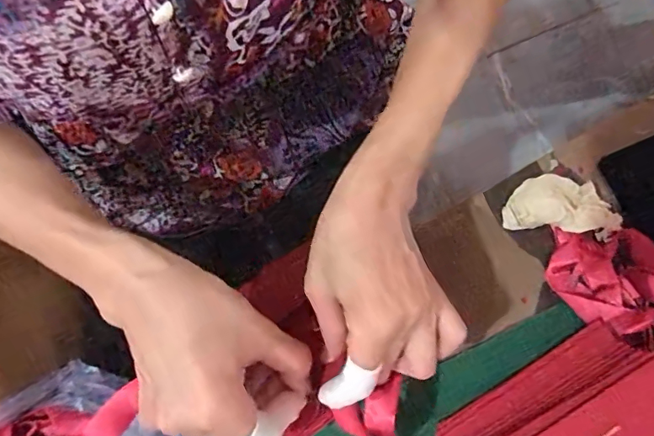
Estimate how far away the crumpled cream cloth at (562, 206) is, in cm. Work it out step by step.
Endpoints: (501, 209), (623, 222)
Real span ≈ 9.6 cm
Span in the image = √((623 - 501)² + (222 - 209)²) = 123 px
Focal length ≈ 490 px
Distance from the camera = focal length · real span / span in the image = 490 · 9.6 / 123 = 38.2 cm
